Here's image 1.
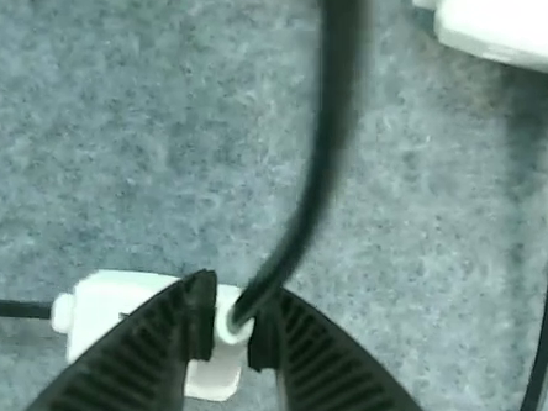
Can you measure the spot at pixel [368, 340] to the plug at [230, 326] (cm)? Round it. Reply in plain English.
Around 6 cm, point to point.
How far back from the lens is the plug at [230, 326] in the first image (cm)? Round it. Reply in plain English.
Estimated at 12 cm.
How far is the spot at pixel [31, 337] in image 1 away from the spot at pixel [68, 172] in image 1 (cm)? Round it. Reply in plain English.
Around 6 cm.
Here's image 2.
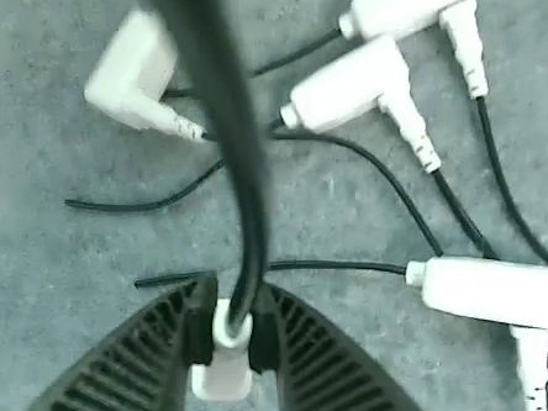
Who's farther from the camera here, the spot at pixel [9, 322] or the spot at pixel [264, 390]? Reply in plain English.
The spot at pixel [9, 322] is the farther one.
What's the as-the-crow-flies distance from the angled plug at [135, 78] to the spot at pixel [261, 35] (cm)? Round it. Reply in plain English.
Just about 7 cm.
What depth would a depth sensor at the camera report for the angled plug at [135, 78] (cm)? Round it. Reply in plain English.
It's 25 cm away.
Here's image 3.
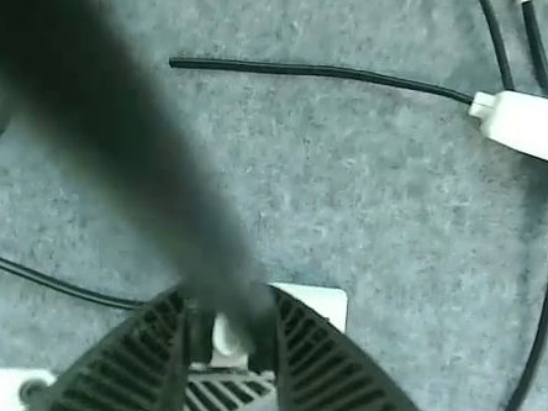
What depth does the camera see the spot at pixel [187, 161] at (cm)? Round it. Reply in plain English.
25 cm, roughly.
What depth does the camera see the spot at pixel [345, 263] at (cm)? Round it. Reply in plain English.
Maybe 25 cm.
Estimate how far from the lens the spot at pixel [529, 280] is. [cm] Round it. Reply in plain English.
Looks like 24 cm.
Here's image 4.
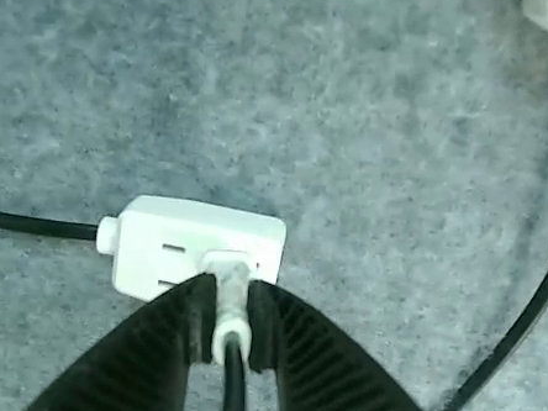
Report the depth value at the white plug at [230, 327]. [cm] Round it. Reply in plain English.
The white plug at [230, 327] sits about 12 cm away.
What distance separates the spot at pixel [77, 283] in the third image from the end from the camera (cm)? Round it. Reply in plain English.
I'd say 29 cm.
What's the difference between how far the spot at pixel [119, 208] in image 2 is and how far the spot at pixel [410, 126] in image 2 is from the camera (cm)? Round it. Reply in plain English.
Around 5 cm, I think.
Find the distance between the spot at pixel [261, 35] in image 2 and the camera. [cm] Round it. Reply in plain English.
I'd estimate 27 cm.
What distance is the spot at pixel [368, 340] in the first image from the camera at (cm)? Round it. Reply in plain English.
Looks like 17 cm.
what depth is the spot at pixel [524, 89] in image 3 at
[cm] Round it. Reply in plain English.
23 cm.
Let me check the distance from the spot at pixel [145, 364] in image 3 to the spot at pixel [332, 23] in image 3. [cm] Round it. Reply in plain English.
About 18 cm apart.
